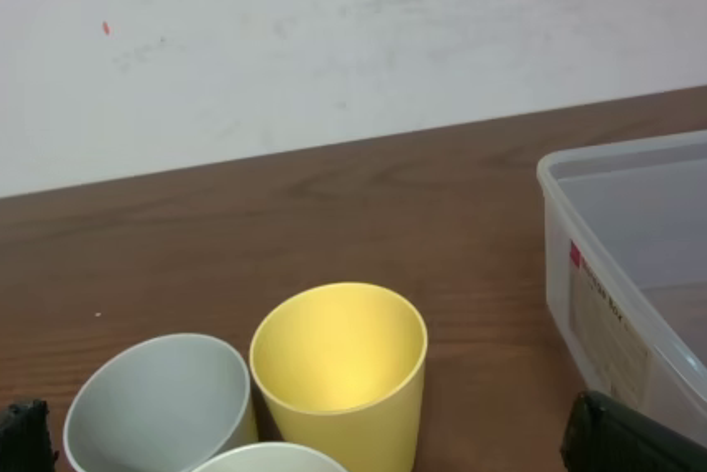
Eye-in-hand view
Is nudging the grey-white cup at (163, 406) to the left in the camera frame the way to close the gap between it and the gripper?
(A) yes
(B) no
B
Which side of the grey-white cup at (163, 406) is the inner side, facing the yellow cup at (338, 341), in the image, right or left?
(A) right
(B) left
A
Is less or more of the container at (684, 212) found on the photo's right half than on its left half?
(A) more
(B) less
A
